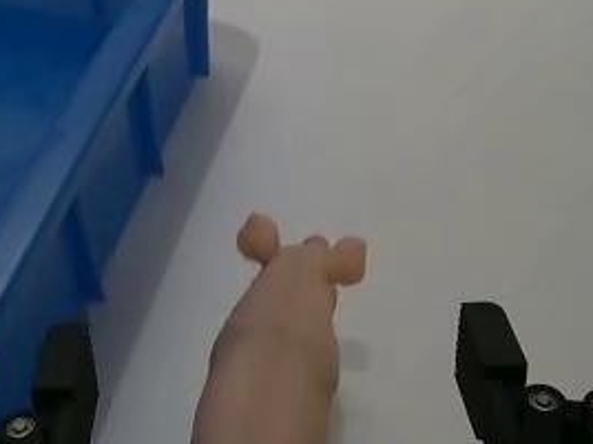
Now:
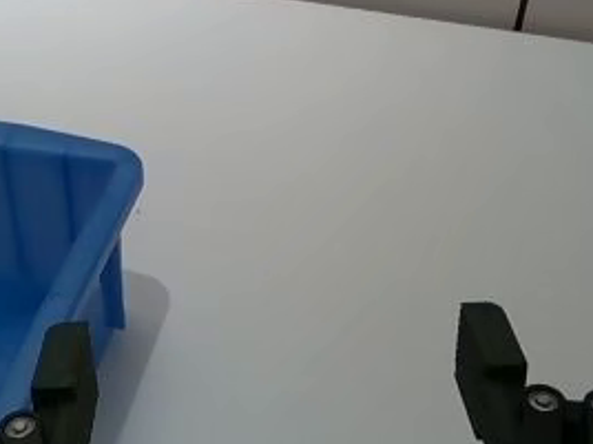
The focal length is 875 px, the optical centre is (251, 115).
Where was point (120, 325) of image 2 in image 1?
[204, 72]
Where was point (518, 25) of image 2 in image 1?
out of view
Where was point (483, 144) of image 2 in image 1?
out of view
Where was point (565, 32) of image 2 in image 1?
out of view
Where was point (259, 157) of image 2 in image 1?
out of view
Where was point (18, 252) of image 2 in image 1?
out of view
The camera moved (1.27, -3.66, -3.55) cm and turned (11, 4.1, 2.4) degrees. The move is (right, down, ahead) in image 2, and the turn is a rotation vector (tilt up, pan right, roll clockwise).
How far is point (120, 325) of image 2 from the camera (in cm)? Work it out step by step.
Same point in image 1: (204, 72)
Lens distortion: small
Without the rotation = (204, 72) rotated by (-11, -4.1, -2.4) degrees = (142, 245)
Shift in y = 245 - 325 = -80 px
Pixels from centre = 245 - 115 = 130 px
Depth = (focal length * move down - pixels from centre * move ahead) / shift = (875 * (-3.66) - 130 * (-3.55)) / (-80) = (-3202.5 - (-461.5)) / (-80) = -2741 / (-80) = 34.3 cm
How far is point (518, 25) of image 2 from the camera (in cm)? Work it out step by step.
Same point in image 1: out of view, so can't triangulate
Depth by eye: about 53.7 cm
